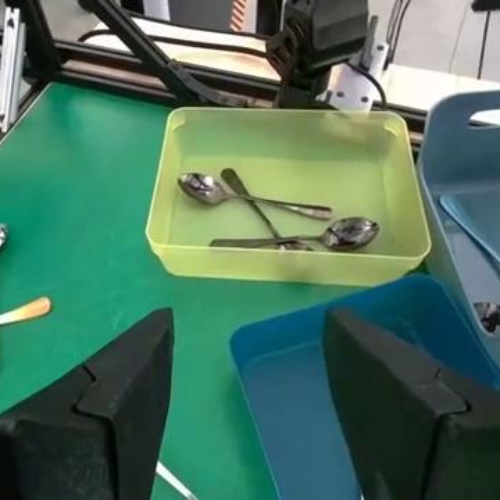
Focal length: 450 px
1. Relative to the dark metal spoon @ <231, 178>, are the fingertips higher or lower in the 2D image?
Lower.
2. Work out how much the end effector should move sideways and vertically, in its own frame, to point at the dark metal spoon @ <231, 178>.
0.024 metres right, 0.049 metres down.
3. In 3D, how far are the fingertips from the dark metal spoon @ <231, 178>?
Approx. 0.425 metres.
